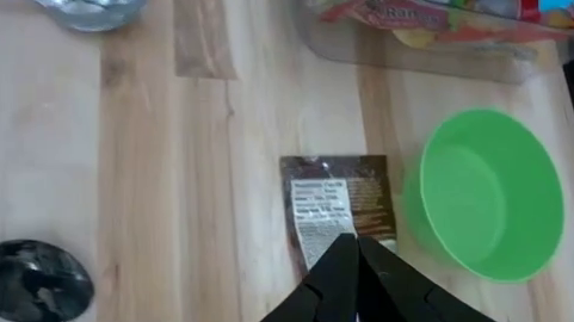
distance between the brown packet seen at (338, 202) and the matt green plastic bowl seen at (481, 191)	12 cm.
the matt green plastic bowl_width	11 cm.
